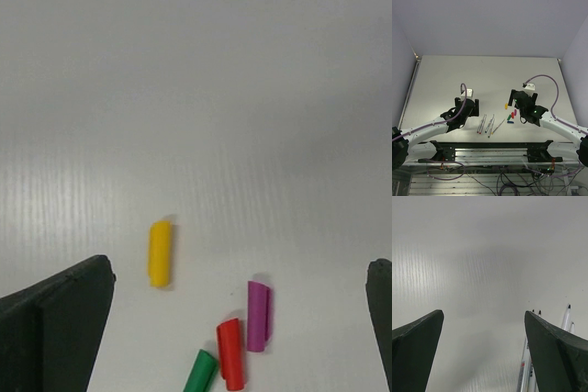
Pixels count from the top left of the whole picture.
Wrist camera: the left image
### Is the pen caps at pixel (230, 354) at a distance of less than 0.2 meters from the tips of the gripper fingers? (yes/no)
yes

